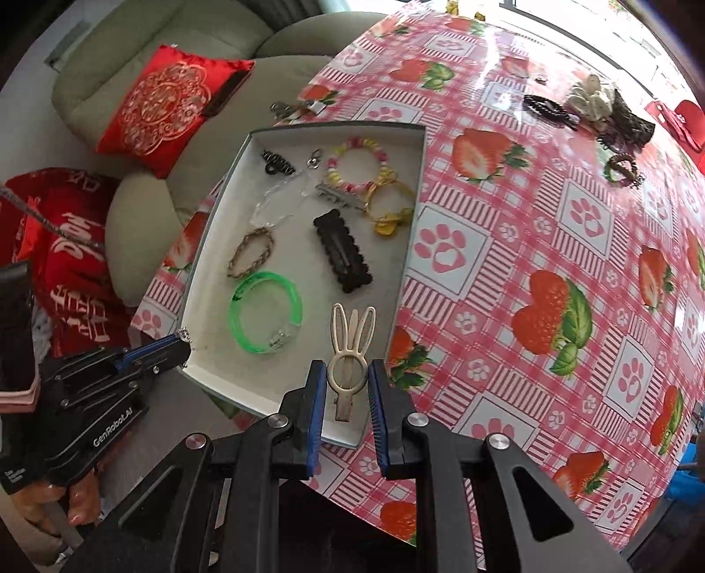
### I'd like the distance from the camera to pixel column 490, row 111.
approximately 9.2 inches

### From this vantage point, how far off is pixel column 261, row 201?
approximately 11.0 inches

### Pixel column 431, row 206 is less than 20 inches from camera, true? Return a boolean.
true

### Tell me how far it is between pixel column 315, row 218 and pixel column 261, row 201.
approximately 3.1 inches

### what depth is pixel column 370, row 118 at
approximately 10.7 inches

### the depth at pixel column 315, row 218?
approximately 9.8 inches

